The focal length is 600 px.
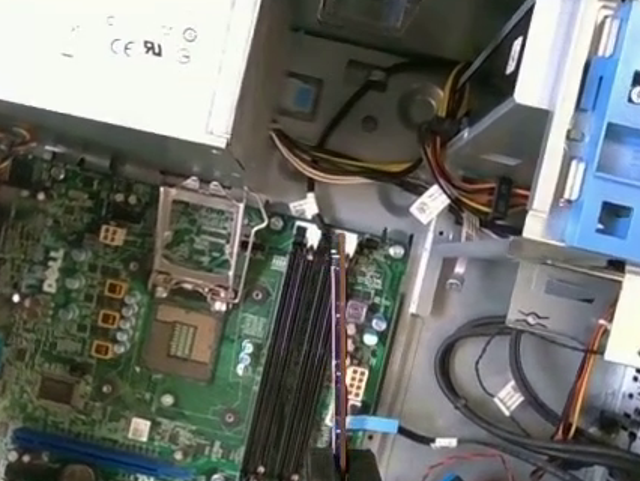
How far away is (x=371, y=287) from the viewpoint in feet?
1.15

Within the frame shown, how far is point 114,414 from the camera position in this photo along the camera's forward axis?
13.56 inches

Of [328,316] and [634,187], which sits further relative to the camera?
[328,316]

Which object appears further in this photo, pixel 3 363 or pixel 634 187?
pixel 3 363

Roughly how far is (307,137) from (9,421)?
248 millimetres

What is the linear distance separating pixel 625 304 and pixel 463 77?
15.4 cm

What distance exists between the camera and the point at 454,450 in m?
0.35

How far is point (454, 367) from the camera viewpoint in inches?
14.29

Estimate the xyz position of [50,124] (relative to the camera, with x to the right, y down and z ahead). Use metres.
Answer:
(-0.114, -0.049, 0.250)

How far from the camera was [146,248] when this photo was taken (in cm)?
34.6

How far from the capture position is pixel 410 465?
1.179 feet

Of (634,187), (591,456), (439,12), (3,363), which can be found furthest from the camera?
(3,363)

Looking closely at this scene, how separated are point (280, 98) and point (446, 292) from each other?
15.2cm

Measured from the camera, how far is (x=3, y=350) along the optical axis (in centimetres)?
34.4

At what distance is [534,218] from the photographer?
0.21 meters

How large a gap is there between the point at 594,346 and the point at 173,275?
0.23 metres

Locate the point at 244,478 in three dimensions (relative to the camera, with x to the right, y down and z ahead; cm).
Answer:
(-4.5, 14.1, 34.0)

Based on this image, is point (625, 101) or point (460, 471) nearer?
point (625, 101)

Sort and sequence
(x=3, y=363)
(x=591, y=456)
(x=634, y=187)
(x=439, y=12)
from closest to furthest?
(x=634, y=187) < (x=439, y=12) < (x=591, y=456) < (x=3, y=363)

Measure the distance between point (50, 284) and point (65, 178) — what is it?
0.06 m

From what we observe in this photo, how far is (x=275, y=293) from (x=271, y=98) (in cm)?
11.1

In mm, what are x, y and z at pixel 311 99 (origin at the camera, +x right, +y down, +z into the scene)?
(-5, -83, 362)

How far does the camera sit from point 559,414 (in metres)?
0.35
